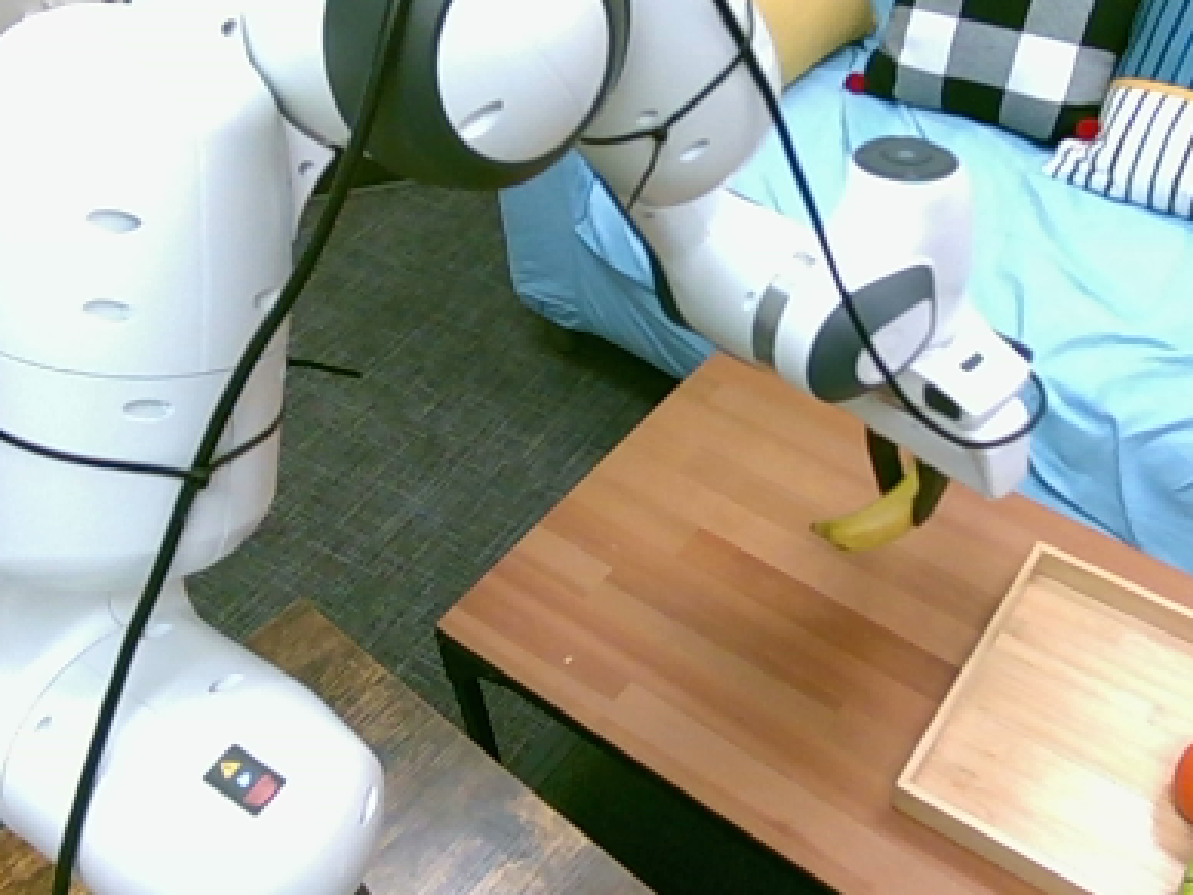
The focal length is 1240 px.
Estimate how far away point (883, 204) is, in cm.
77.1
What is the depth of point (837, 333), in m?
0.753
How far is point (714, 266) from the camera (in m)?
0.802
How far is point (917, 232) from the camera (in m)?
0.776
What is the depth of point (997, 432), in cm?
86.7
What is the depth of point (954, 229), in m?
0.794
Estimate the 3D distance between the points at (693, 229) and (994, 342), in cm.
24.5
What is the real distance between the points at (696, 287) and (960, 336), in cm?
19.5
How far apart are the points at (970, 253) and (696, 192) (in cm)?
29.8
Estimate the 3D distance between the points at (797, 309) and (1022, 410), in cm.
21.0
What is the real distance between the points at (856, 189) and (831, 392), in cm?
13.0
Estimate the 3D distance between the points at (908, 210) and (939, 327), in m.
0.082
